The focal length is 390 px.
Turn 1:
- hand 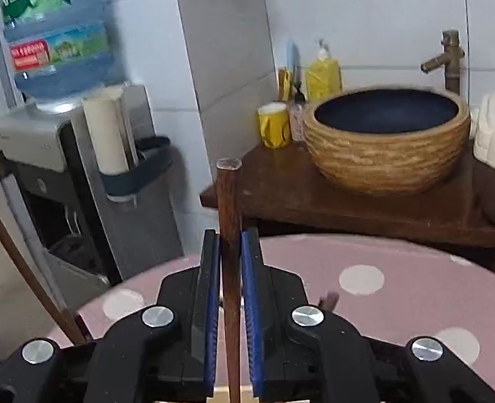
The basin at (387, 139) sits 66.7 centimeters from the camera.
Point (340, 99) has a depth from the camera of 93.2 centimeters.
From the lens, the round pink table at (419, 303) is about 50.9 centimeters away.
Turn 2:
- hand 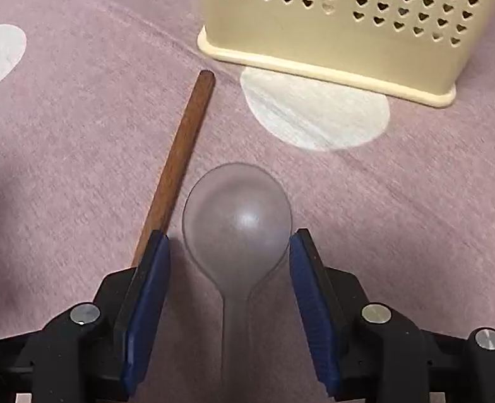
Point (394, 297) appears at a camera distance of 12.5 centimeters.
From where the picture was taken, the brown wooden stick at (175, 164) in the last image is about 14.4 centimeters away.
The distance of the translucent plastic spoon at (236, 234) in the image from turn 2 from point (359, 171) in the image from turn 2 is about 5.7 centimeters.
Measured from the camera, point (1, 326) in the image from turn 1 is 96.7 centimeters away.
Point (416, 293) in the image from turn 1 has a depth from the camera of 52.6 centimeters.
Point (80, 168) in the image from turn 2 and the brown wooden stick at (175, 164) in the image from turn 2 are 4.0 centimeters apart.
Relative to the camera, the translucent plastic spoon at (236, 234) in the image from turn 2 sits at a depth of 12.6 centimeters.
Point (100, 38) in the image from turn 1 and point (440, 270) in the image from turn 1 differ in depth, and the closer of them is point (440, 270) in the image from turn 1.
